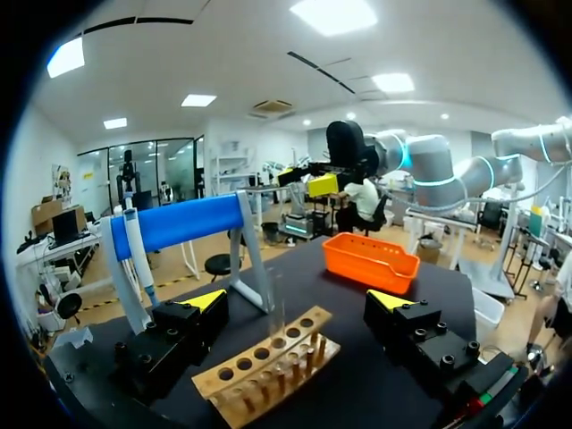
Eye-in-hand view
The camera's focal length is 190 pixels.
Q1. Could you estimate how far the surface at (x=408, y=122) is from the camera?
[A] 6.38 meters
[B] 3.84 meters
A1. [B] 3.84 meters

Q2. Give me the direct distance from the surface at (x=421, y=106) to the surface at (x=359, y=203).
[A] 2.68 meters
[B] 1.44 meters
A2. [A] 2.68 meters

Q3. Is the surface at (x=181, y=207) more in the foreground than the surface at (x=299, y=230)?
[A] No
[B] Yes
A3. [B] Yes

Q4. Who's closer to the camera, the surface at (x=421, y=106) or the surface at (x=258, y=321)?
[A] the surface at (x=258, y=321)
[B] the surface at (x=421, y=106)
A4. [A] the surface at (x=258, y=321)

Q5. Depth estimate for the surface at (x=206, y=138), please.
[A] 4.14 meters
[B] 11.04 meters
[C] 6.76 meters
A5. [A] 4.14 meters

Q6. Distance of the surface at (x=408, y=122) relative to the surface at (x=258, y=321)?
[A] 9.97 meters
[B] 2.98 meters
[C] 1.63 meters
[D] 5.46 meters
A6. [D] 5.46 meters

